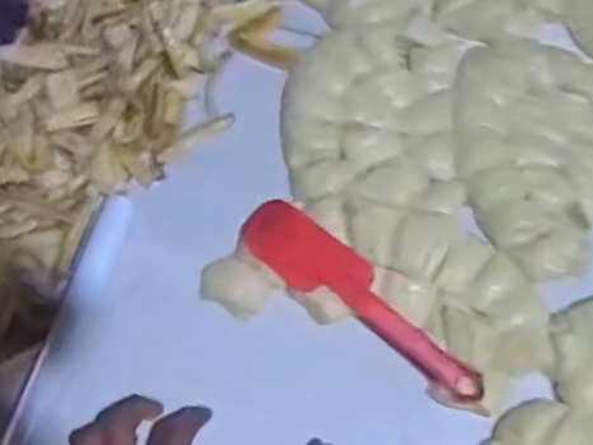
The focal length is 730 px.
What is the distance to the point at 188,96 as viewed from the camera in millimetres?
567

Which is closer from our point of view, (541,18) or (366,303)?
(366,303)

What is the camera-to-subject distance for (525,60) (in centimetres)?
60.1

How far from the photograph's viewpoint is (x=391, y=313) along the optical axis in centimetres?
51.5

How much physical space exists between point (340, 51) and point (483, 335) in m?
0.252

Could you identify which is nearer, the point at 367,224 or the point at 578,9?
the point at 367,224

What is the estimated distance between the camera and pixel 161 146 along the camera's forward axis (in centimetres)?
56.4

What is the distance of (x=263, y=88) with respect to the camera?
66.0cm

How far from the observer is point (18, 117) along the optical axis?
1.691 ft

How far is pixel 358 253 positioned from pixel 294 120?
128 millimetres

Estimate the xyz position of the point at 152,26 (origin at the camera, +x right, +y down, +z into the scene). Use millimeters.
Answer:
(-116, -158, 580)

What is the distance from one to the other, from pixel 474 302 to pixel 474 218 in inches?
2.63

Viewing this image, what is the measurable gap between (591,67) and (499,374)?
0.892ft

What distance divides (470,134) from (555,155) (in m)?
0.069

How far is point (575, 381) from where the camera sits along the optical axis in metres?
0.517

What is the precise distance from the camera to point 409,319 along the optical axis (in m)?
0.528

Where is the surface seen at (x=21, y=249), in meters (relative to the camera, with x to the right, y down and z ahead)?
(-0.198, 0.020, 0.515)

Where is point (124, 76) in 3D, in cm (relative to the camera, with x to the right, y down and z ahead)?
(-13.7, -11.6, 57.3)

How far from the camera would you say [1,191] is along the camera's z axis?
1.662ft

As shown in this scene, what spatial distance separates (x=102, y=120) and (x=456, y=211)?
0.904ft
